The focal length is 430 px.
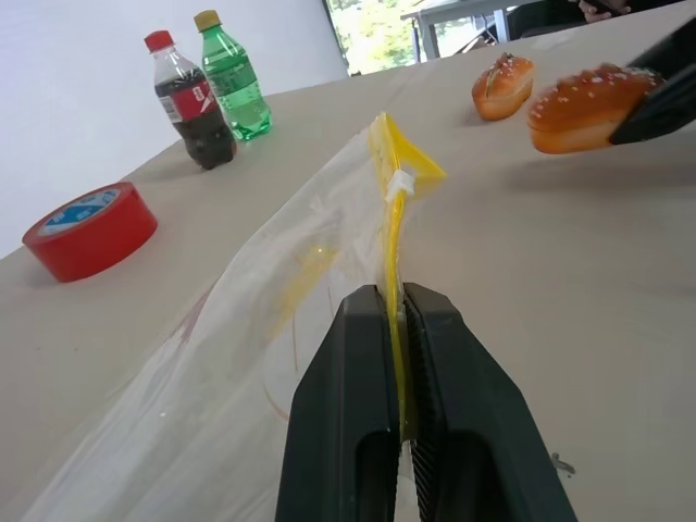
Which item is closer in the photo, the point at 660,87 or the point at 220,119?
the point at 660,87

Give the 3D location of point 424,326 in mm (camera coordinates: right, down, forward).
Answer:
(13, 10, 74)

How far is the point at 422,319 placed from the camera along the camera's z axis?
0.076 m

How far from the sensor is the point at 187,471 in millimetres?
187

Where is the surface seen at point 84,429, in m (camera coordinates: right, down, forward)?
(-0.145, 0.089, 0.232)

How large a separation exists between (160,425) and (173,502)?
45 mm

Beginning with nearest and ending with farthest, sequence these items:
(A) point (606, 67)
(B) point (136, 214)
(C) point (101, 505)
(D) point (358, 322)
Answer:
(D) point (358, 322)
(C) point (101, 505)
(A) point (606, 67)
(B) point (136, 214)

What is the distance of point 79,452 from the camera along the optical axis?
8.57 inches

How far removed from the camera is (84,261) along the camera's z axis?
403 millimetres

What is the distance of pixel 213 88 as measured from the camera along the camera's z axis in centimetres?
56.2

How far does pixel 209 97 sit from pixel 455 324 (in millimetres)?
524

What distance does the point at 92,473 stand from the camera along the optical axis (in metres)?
0.203

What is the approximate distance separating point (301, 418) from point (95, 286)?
0.392 m

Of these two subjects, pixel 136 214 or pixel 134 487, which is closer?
pixel 134 487

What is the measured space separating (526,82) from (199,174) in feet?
1.292

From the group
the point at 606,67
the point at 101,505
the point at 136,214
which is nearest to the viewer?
the point at 101,505

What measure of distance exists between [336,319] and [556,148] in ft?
0.840

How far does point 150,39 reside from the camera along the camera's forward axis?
0.469m

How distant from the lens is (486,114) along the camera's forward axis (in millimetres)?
387

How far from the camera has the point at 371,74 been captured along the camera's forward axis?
27.04 inches

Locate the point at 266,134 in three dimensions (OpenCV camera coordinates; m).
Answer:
(-0.117, -0.186, 0.604)

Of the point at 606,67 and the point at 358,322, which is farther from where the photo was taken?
the point at 606,67

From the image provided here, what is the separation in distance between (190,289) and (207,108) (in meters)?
0.288
